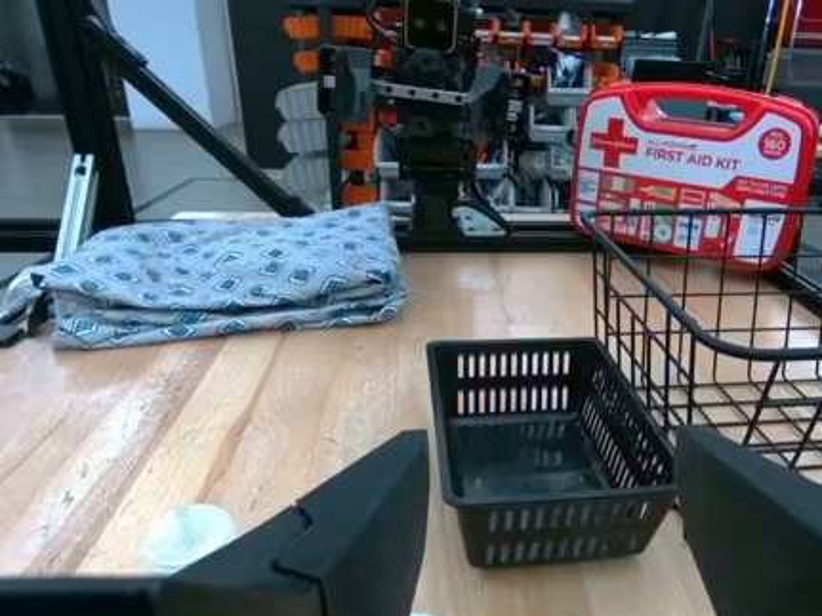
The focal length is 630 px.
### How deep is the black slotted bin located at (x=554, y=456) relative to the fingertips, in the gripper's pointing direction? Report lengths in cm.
About 23.9 cm.

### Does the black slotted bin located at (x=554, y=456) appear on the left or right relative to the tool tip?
Right.

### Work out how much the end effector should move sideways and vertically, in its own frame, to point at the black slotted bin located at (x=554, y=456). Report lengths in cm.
Right 2.7 cm, down 13.9 cm.

